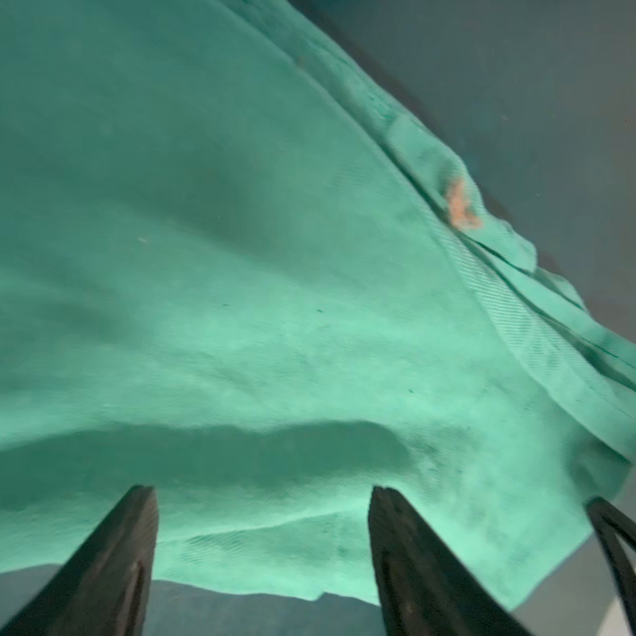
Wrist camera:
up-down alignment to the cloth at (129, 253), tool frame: Up: 4.7 cm
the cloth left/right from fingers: Left: 5.0 cm
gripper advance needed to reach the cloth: 6.2 cm
